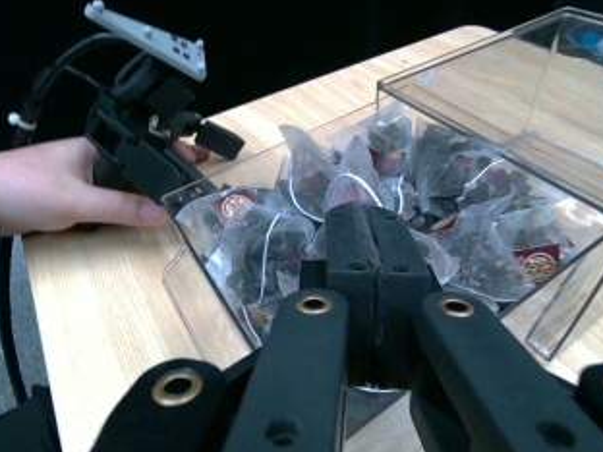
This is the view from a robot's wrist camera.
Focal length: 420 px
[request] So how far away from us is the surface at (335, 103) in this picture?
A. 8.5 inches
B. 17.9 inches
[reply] B. 17.9 inches
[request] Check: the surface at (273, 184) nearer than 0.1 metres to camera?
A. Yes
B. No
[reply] B. No
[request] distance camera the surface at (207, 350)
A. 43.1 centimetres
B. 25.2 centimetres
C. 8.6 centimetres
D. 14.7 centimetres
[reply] B. 25.2 centimetres
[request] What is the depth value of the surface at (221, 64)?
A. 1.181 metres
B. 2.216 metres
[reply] A. 1.181 metres
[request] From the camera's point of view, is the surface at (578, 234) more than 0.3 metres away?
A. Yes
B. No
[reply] B. No
